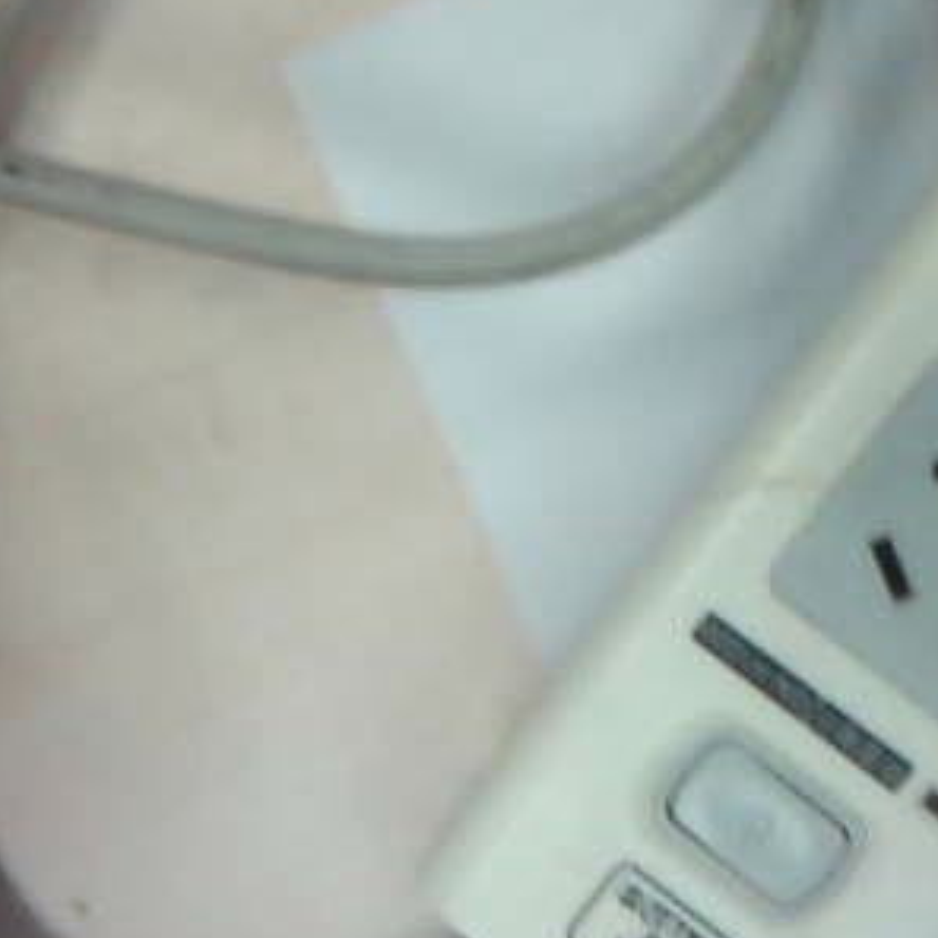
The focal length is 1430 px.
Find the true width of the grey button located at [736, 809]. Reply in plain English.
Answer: I'd put it at 0.5in.
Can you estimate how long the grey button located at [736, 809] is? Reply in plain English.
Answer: About 0.8in.
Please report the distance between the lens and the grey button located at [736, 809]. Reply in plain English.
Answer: Looks like 6.5in.
